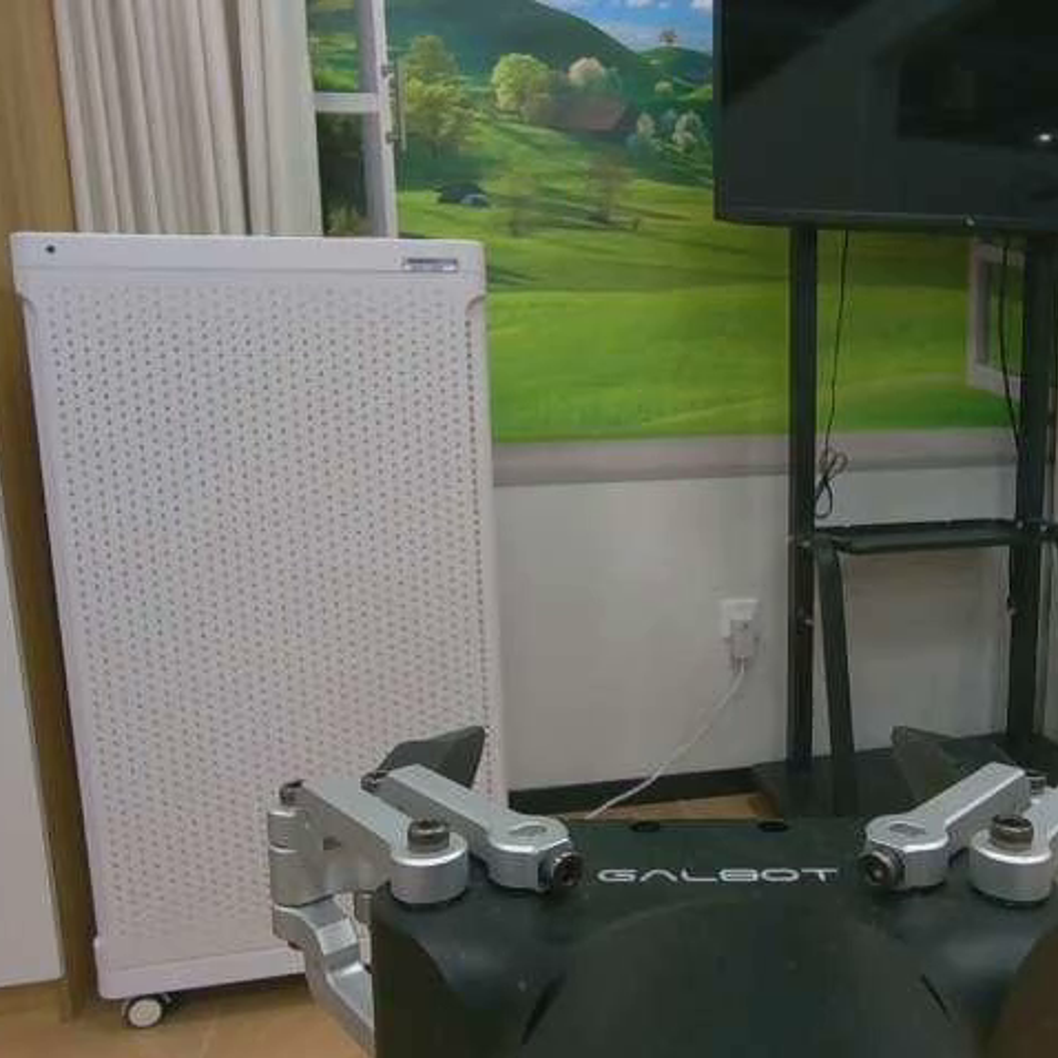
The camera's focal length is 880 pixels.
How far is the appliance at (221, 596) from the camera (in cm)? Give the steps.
Actual size: about 54.3 cm
Edge pixels: (60, 616), (493, 564)
Size in pixels = sqrt((493 - 60)^2 + (616 - 564)^2) = 436 px
Distance = focal length * actual size / size in pixels = 880 * 54.3 / 436 = 109.6 cm
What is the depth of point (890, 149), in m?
1.491
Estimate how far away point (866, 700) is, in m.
1.920
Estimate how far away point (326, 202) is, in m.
1.554
